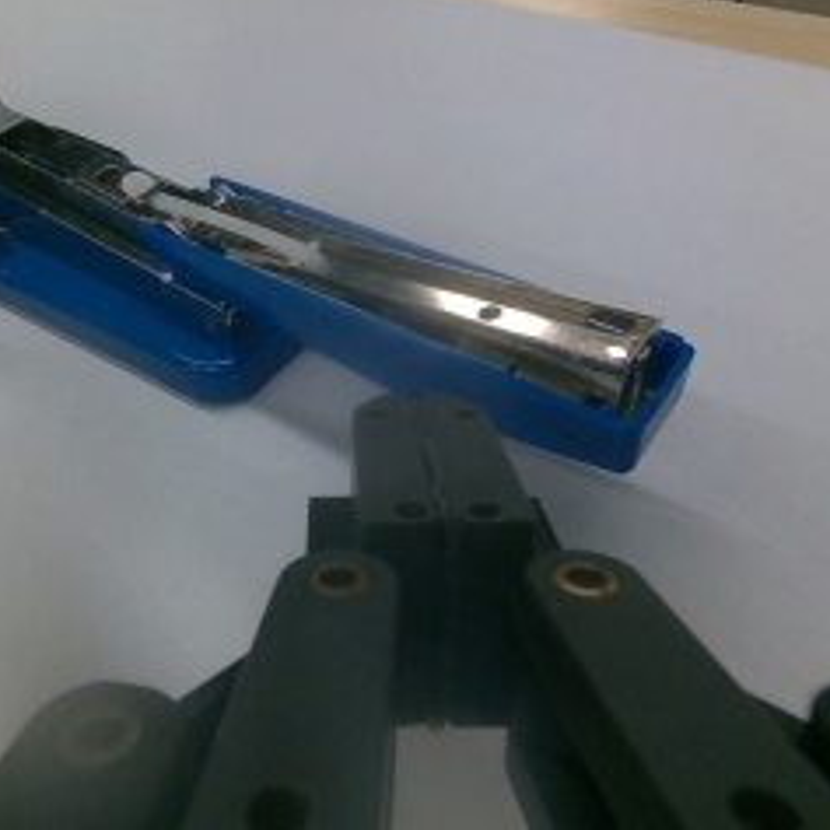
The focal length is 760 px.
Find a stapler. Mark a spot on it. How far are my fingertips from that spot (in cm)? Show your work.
Where the fingertips would meet: at (405, 453), depth ≈ 11.2 cm
Stapler: at (201, 278), depth ≈ 16.5 cm
Forward = object depth - fingertip depth = 16.5 - 11.2 = 5.3 cm
Right of the fingertips ≈ -4.0 cm
Down from the fingertips ≈ -3.5 cm
Straight-line distance = √(forward² + right² + down²) = √(5.3² + (-4.0)² + (-3.5)²) = 7.5 cm
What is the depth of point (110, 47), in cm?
31.9
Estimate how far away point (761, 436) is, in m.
0.154
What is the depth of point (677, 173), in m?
0.219
